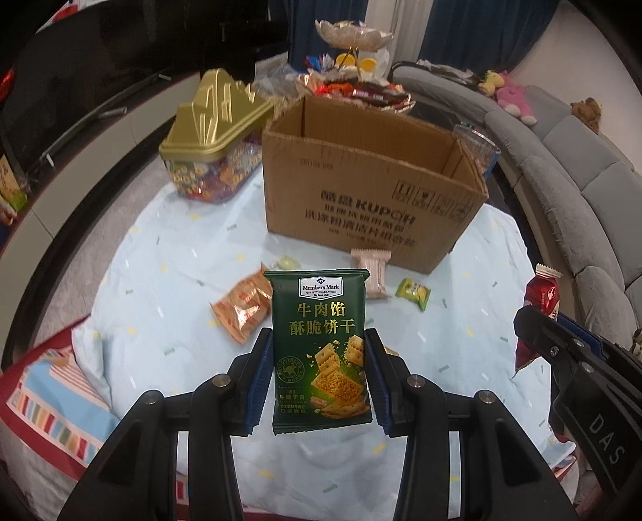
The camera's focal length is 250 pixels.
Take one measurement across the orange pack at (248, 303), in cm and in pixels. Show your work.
Real span: about 4.8 cm
Edge pixels: (234, 285), (263, 320)
Span in pixels = sqrt((263 - 234)^2 + (320 - 285)^2) = 45 px
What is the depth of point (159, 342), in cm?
23.6
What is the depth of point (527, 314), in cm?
9.6
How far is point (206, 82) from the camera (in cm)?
25.6
